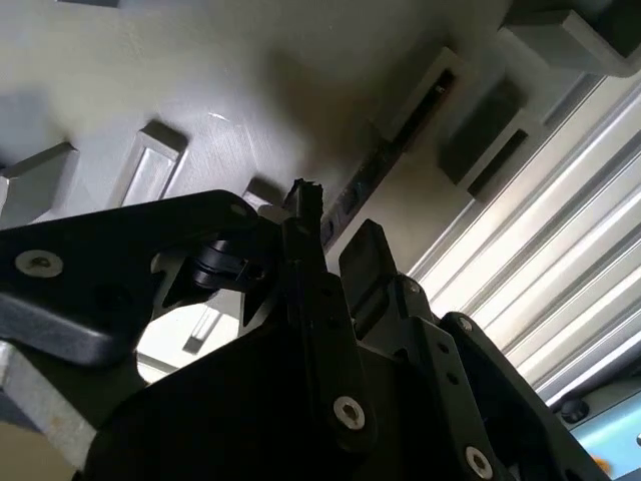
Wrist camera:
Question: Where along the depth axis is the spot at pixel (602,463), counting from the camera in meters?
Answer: 0.235 m

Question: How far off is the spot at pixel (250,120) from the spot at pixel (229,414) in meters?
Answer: 0.125 m

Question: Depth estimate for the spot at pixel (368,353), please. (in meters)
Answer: 0.086 m

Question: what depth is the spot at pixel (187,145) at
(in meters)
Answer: 0.165 m

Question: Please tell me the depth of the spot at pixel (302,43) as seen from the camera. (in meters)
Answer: 0.148 m

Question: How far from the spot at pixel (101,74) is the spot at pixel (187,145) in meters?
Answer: 0.040 m

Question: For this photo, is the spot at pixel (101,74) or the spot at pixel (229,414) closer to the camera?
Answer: the spot at pixel (229,414)

